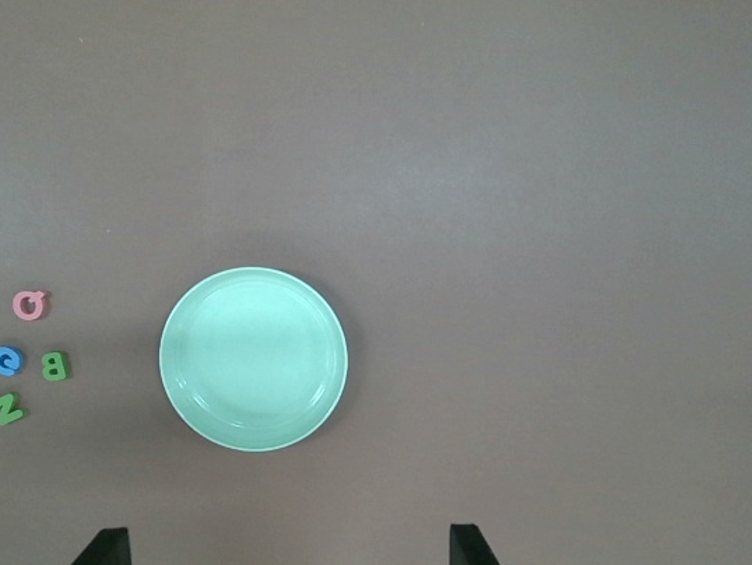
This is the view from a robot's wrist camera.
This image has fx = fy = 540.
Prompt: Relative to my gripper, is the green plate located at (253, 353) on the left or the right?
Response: Left.

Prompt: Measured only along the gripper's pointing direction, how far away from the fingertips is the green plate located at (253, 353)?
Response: Approximately 42.9 centimetres.

